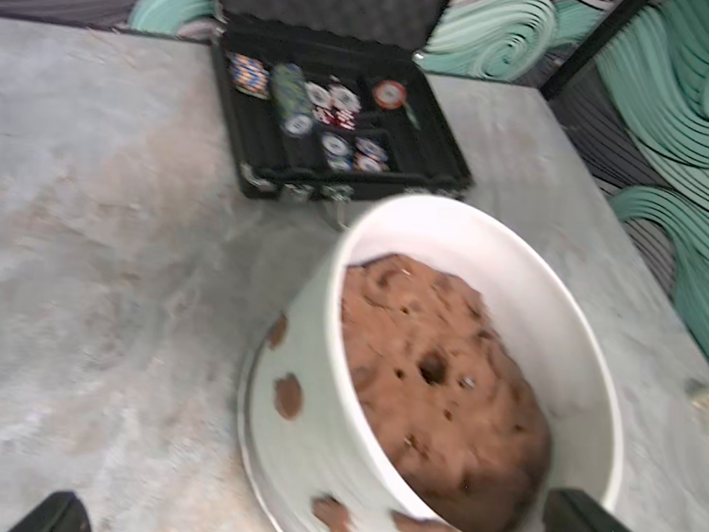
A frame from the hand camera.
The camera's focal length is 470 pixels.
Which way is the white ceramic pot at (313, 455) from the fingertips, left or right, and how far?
left: 0.002 m
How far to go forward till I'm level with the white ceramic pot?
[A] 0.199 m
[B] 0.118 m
[B]
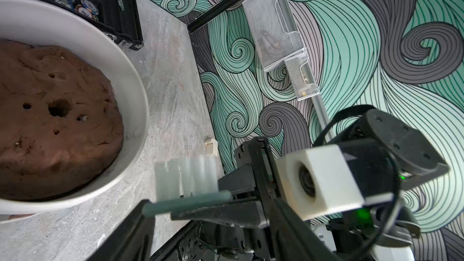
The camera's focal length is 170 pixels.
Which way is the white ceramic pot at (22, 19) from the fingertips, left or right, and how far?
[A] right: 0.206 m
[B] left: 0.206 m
[B]
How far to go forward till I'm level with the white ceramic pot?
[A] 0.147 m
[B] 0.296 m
[A]
